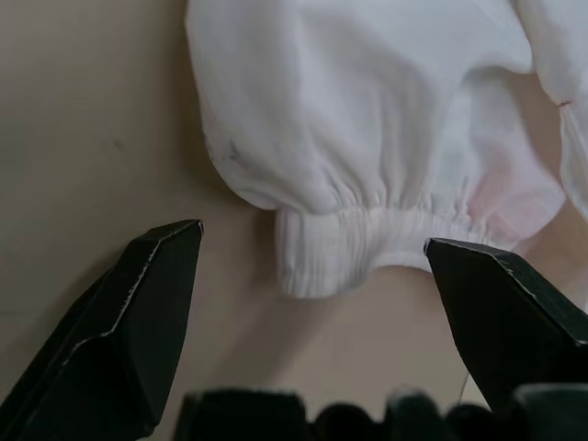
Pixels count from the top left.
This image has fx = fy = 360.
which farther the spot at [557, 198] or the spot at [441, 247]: spot at [557, 198]
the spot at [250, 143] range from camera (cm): 7.7
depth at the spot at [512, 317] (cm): 6.6
